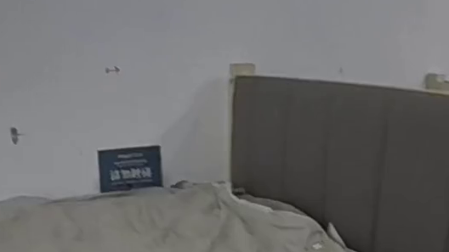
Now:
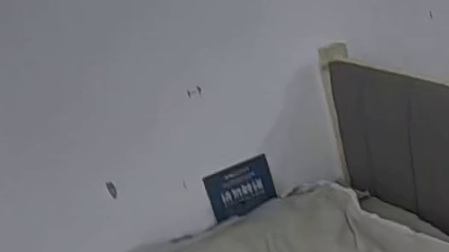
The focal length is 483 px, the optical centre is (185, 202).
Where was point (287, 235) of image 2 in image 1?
[160, 205]
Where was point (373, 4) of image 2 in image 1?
[289, 45]
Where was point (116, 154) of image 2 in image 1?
[28, 103]
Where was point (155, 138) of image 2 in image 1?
[65, 100]
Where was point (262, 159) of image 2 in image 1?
[156, 150]
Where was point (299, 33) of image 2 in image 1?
[216, 51]
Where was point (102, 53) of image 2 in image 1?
[44, 12]
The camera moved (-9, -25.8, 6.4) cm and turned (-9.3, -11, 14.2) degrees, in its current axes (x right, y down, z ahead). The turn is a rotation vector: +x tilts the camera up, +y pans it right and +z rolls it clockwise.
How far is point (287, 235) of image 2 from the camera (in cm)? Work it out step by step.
Match in image 1: (160, 205)
Lens distortion: small
Without the rotation = (160, 205) rotated by (9.3, 11, -14.2) degrees = (244, 121)
Disparity in y = 121 − 235 = -114 px
Pixels from centre = 121 − 202 = -81 px
Depth = (focal length × move down − pixels from centre × move ahead) ÷ disparity = (483 × (-25.8) − (-81) × 6.4) ÷ (-114) = (-12461.4 − (-518.4)) ÷ (-114) = -11943 ÷ (-114) = 104.8 cm
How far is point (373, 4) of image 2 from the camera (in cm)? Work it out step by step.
Match in image 1: (289, 45)
Lens distortion: too large to triangulate
Depth ≈ 116.0 cm
